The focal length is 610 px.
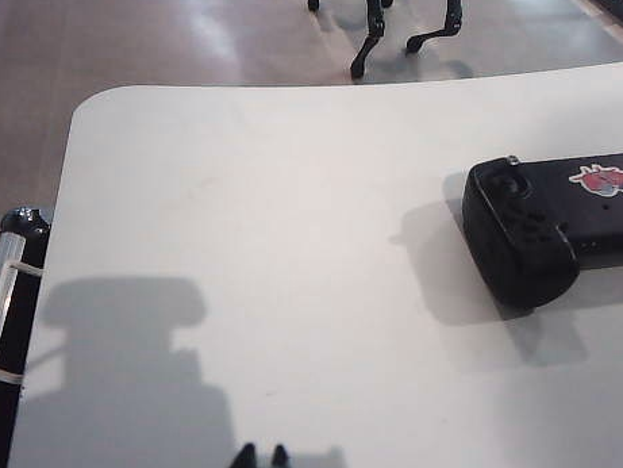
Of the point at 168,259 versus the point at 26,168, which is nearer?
the point at 168,259

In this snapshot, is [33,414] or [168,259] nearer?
[33,414]

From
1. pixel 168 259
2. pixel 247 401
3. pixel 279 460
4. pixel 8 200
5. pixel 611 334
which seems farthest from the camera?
pixel 8 200

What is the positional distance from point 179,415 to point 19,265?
0.603 feet

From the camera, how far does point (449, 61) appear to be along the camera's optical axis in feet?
6.519

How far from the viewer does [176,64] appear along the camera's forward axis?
1956 mm

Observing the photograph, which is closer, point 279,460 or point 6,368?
point 279,460

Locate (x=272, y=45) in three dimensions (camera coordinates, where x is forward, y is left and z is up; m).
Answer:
(2.054, 0.132, 0.634)

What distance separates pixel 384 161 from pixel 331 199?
0.062 meters

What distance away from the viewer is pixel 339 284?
384 millimetres

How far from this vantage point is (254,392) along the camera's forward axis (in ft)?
1.080

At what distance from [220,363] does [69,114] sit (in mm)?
1594

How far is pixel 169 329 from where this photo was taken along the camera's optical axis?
0.358m

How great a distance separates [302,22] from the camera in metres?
2.183

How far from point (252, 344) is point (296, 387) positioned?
0.124ft

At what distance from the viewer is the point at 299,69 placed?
76.46 inches

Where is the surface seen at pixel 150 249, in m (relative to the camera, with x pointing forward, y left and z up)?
(0.402, 0.105, -0.010)

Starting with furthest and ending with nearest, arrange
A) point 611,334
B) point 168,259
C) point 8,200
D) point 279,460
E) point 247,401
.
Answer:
point 8,200 → point 168,259 → point 611,334 → point 247,401 → point 279,460

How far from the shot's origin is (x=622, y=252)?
393 mm

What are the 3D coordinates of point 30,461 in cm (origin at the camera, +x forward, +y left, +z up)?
(30.1, 13.5, -11.0)

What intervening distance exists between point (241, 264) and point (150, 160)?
131 millimetres

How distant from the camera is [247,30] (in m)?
2.134

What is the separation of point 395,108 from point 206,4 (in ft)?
6.422
